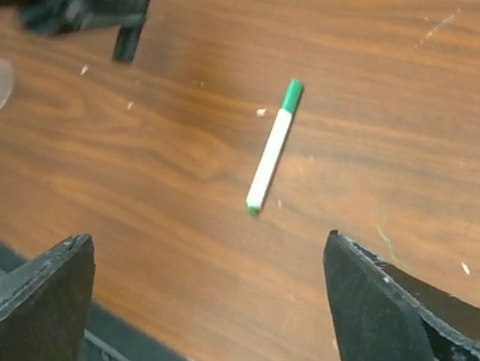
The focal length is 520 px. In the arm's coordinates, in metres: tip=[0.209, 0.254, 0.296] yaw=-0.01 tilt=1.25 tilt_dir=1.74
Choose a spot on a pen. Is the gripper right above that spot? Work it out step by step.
Pen: pixel (272, 152)
Spot straight below the gripper: (384, 314)
Gap right in the picture: about -0.078 m
Gap up in the picture: about 0.140 m
Picture right, in the arm's axes = (cos(yaw), sin(yaw)) = (cos(-0.01), sin(-0.01)) = (1.000, -0.010)
Picture up, in the arm's axes = (-sin(yaw), cos(yaw)) = (0.010, 1.000)
Move = gap right * picture right + gap up * picture up = -0.078 * (1.000, -0.010) + 0.140 * (0.010, 1.000) = (-0.077, 0.141) m
New position = tip + move = (0.209, 0.254) + (-0.077, 0.141) = (0.132, 0.395) m
Distance to move = sqrt((-0.077)^2 + 0.141^2) = 0.161 m
Lined up (within 0.02 m)? 0.161 >= 0.02, so no
